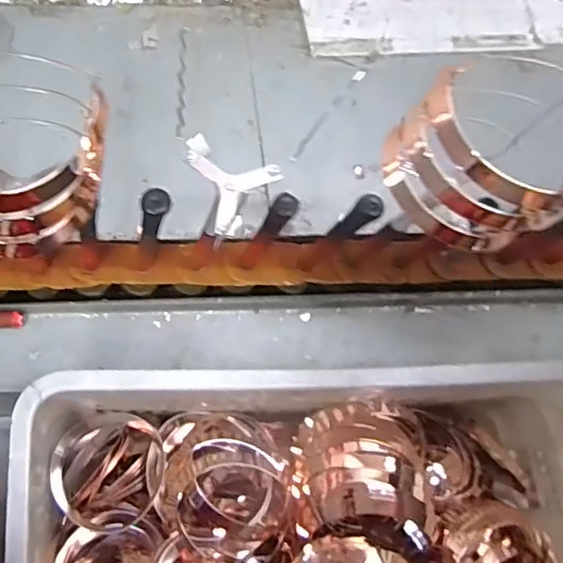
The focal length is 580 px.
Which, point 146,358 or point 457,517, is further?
point 457,517

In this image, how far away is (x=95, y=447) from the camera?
2.075 feet

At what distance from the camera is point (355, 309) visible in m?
0.655

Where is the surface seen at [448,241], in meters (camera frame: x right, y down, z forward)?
(0.116, -0.030, 0.486)

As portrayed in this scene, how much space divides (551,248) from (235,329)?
0.322 m

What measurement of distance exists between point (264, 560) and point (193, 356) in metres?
0.192

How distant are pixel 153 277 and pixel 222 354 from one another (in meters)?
0.104

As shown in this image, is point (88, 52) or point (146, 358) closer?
point (146, 358)

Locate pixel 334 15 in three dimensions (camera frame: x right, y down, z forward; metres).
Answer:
(0.055, -0.332, 0.767)

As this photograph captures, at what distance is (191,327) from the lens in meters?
0.593

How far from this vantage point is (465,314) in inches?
27.21

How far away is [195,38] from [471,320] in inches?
17.46

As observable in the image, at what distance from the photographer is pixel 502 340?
2.270 ft

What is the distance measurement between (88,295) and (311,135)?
0.319 meters

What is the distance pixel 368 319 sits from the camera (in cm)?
65.7

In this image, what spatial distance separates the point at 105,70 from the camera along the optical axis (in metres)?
0.661

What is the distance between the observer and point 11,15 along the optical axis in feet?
2.106

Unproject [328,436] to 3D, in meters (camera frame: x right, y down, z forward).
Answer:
(0.035, 0.140, 0.561)

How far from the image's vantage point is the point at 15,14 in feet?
2.112

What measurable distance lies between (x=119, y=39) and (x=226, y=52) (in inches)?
5.12
